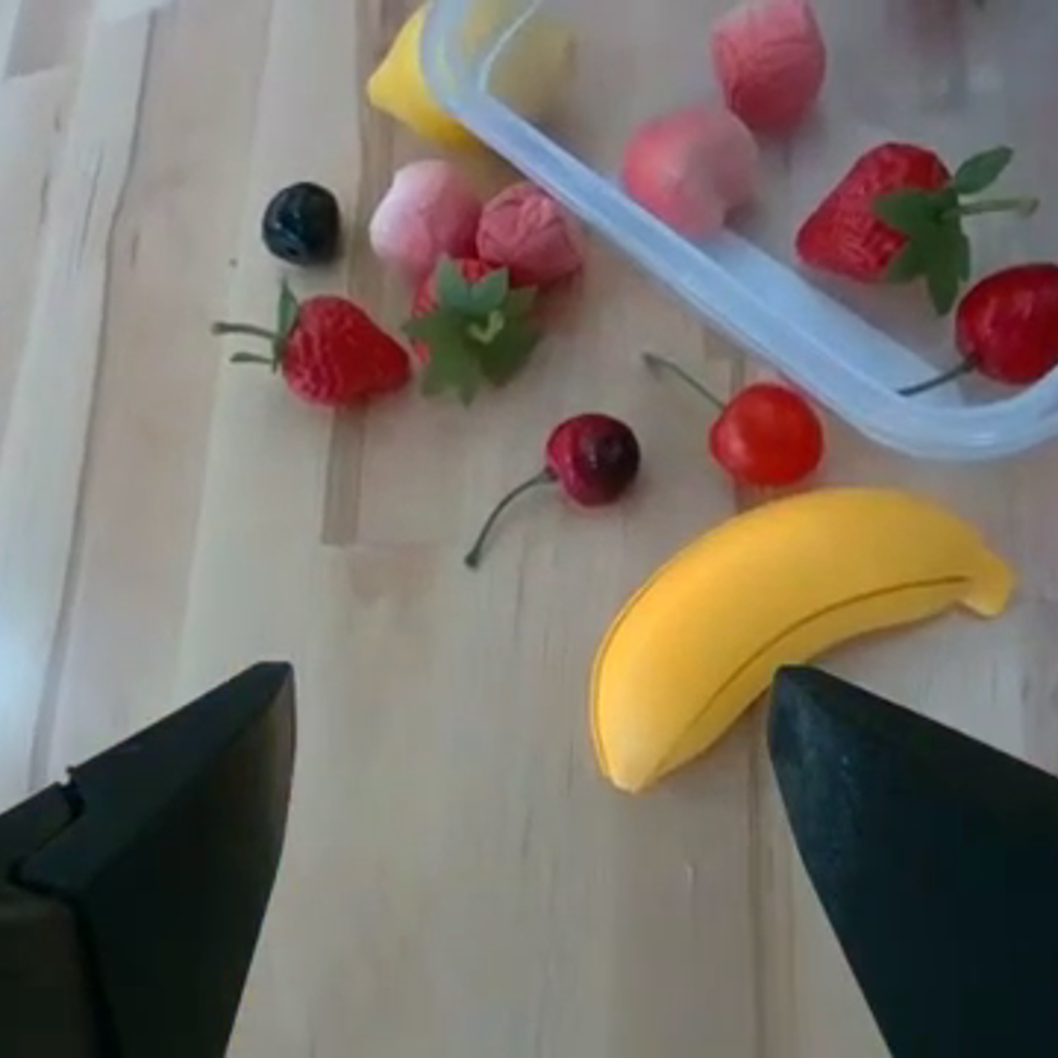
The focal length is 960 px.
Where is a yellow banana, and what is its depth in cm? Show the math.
Pixel: (794, 621)
Edge pixels: (588, 702), (959, 518)
Size in pixels = sqrt((959 - 588)^2 + (702 - 518)^2) = 414 px
True size ≈ 8.7 cm
Distance from the camera = focal length * true size / size in pixels = 960 * 8.7 / 414 = 20.2 cm
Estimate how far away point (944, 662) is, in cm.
21.0
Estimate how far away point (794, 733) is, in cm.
10.0
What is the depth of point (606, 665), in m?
0.214
